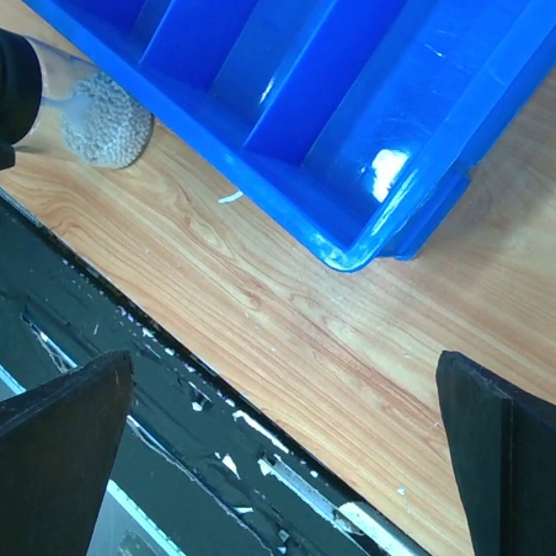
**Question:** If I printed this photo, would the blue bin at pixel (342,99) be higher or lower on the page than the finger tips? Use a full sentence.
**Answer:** The blue bin at pixel (342,99) is higher in the photo.

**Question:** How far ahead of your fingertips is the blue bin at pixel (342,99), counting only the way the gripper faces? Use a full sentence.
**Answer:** Ignoring sideways offset, the blue bin at pixel (342,99) is ahead of the fingertips along the approach axis by 0.192 m.

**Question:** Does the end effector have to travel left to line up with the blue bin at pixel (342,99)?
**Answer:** no

